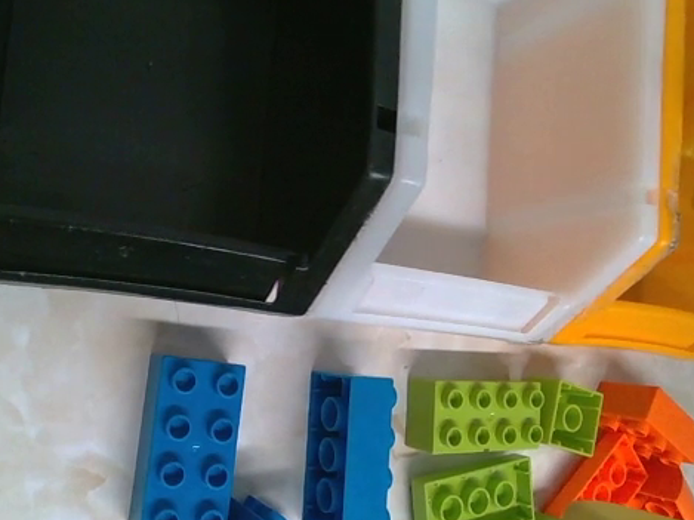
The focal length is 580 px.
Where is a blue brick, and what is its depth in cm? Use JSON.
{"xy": [181, 494], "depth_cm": 20.2}
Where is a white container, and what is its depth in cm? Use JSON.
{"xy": [533, 211], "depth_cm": 25.6}
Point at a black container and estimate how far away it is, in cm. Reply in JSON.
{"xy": [159, 123], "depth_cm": 22.2}
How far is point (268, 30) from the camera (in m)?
0.242
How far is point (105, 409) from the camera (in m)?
0.212
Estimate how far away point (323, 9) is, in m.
0.201
